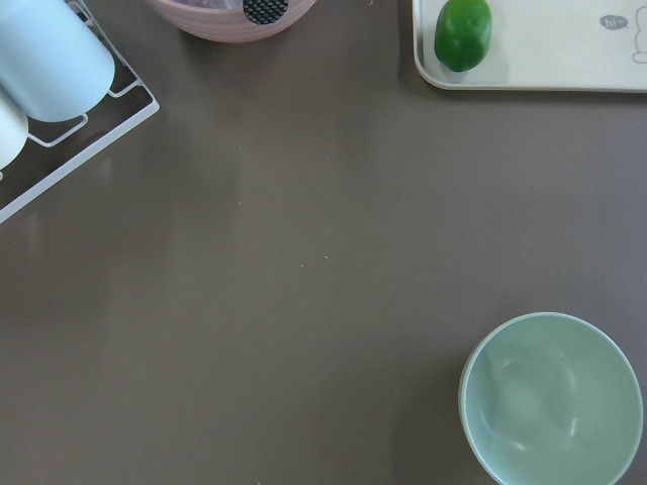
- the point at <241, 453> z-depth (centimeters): 37.7
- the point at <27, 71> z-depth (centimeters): 29.8
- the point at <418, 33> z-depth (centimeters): 44.8
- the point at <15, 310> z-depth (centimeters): 39.2
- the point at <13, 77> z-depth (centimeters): 30.1
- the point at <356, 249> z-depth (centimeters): 41.2
